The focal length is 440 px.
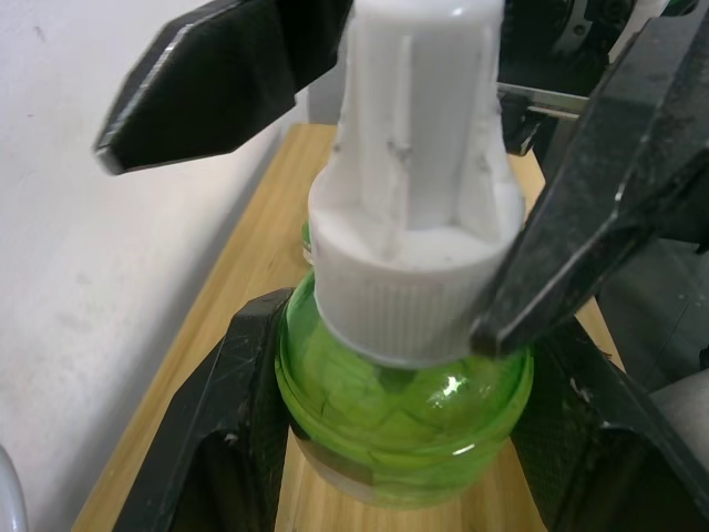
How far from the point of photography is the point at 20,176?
197 millimetres

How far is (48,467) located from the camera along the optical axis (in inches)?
9.02

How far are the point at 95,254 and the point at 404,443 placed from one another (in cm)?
24.9

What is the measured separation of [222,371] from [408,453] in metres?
0.029

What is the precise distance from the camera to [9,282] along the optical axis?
199 millimetres

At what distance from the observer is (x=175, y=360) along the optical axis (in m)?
0.292

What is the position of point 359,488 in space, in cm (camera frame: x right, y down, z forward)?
(0.1, 3.6, 7.0)

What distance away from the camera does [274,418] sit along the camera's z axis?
67 millimetres

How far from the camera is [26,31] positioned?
0.190m

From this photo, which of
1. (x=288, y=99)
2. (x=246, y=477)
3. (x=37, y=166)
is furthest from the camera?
(x=37, y=166)

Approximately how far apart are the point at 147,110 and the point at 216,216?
33.5cm

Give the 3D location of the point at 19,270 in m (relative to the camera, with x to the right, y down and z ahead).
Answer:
(-0.158, 0.003, 0.203)

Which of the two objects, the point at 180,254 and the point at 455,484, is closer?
the point at 455,484

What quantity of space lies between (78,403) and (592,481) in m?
0.275

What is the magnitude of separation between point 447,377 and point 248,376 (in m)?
0.028

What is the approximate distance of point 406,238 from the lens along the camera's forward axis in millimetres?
52

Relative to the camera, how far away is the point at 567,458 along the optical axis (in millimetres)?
61

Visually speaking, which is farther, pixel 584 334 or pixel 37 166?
pixel 37 166

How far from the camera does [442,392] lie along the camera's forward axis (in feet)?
0.199

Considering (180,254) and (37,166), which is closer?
(37,166)

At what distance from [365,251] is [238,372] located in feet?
0.089

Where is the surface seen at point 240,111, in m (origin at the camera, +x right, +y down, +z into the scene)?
(-0.021, -0.028, 0.080)

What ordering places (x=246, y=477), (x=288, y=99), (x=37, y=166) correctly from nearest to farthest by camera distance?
(x=246, y=477), (x=288, y=99), (x=37, y=166)
